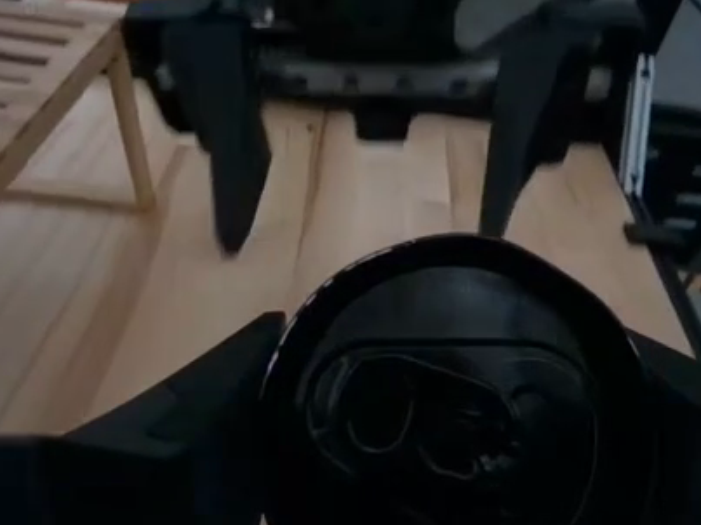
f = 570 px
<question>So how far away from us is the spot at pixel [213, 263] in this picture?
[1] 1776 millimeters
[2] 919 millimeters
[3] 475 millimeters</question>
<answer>3</answer>
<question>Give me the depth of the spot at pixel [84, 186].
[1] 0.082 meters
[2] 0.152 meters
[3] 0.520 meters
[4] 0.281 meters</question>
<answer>3</answer>
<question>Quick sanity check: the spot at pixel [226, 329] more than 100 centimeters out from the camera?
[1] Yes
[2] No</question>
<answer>2</answer>
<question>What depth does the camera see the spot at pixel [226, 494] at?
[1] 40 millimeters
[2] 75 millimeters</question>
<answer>2</answer>
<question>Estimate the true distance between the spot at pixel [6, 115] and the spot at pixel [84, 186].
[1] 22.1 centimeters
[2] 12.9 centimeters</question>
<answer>1</answer>
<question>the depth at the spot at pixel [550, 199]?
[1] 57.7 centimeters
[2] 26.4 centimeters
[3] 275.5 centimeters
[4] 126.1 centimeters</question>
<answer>1</answer>
